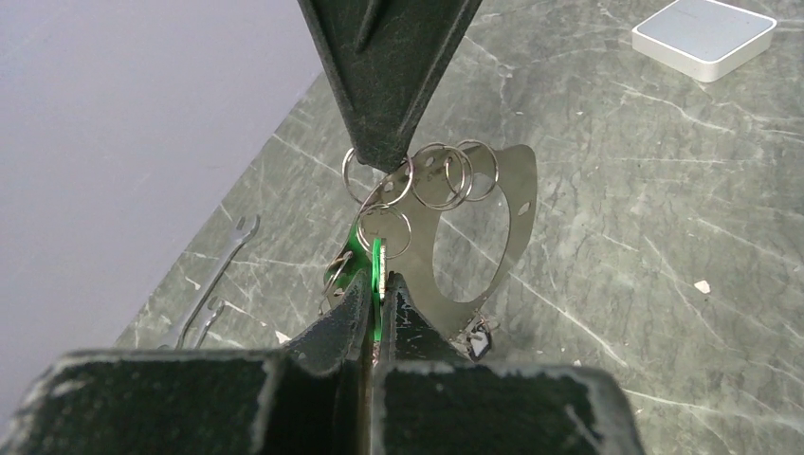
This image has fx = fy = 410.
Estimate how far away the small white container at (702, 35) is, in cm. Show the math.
True size ≈ 10.8 cm
Opposite edges: (644, 21), (755, 55)
Size in the image = √((755 − 644)² + (55 − 21)²) = 116 px
Distance from the camera = focal length × true size / size in the image = 410 × 10.8 / 116 = 38.2 cm
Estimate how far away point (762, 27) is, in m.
0.367
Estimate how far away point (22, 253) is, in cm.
48.8
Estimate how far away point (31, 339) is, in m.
0.510
